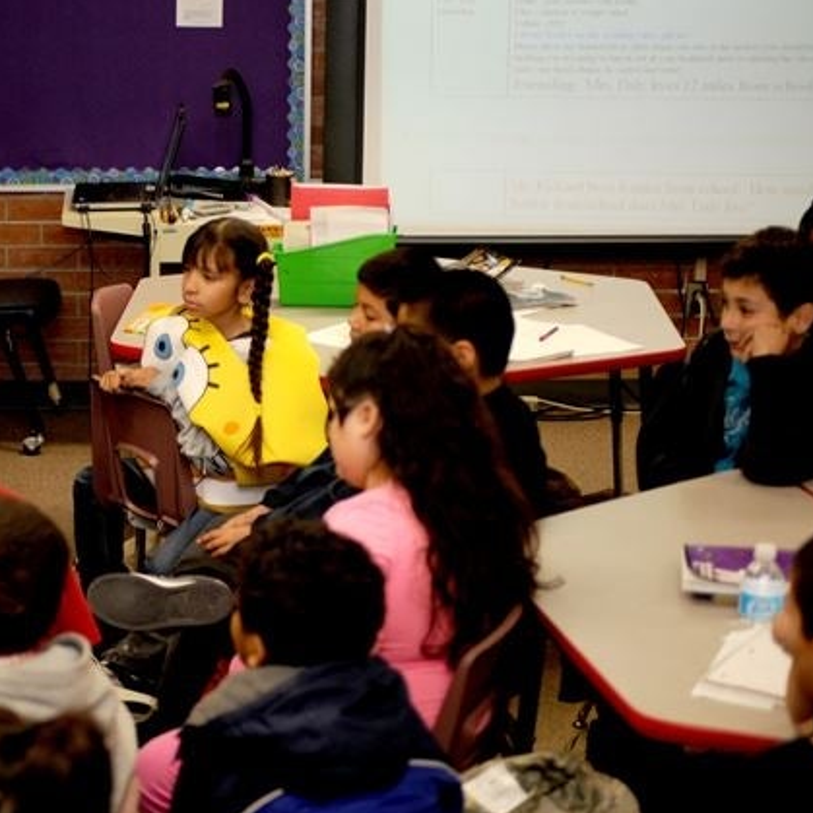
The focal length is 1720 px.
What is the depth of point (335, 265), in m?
4.133
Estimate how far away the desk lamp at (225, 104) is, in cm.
541.4
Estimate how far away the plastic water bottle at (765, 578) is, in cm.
241.0
